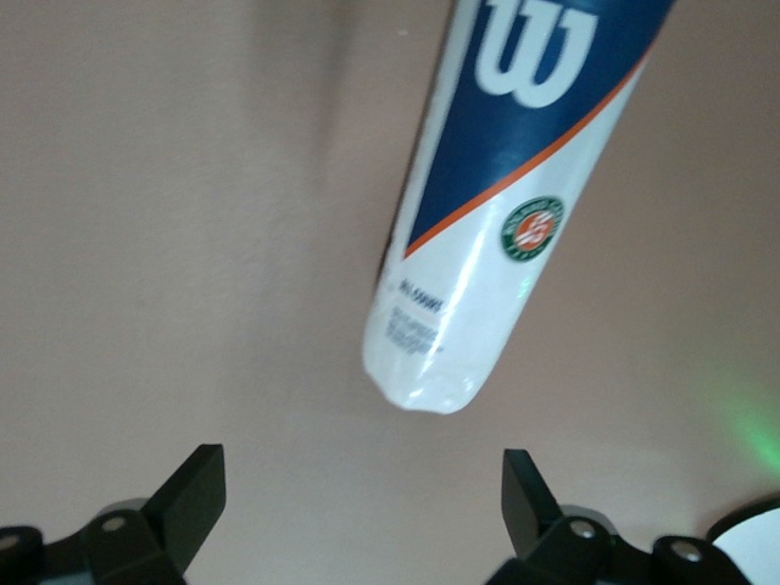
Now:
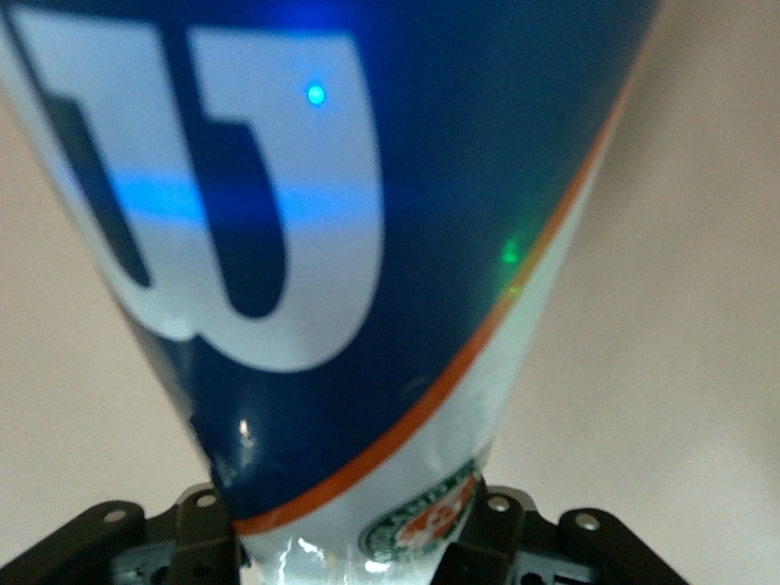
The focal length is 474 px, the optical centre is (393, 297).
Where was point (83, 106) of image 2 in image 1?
out of view
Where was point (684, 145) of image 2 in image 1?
[722, 26]
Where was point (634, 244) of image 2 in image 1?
[671, 103]
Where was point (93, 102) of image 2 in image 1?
out of view
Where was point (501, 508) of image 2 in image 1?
on the gripper
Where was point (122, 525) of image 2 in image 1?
on the gripper
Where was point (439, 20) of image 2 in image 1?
out of view
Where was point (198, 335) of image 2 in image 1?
moved
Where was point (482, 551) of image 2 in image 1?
on the gripper
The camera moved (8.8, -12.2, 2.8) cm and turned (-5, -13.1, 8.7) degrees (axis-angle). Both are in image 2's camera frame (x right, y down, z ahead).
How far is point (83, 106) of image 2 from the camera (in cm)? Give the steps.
Same point in image 1: out of view, so can't triangulate
Estimated depth: about 6.3 cm
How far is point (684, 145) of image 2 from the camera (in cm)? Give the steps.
Same point in image 1: (722, 26)
Lens distortion: small
With the camera's turn undone = (722, 26) rotated by (5, 13.1, -8.7) degrees = (883, -173)
Parallax in y = -173 - 145 = -318 px
Pixels from centre = -173 - 297 = -470 px
Depth = (focal length * move down - pixels from centre * move ahead) / parallax = (474 * (-12.2) - (-470) * 2.8) / (-318) = (-5782.8 - (-1316)) / (-318) = -4466.8 / (-318) = 14.0 cm
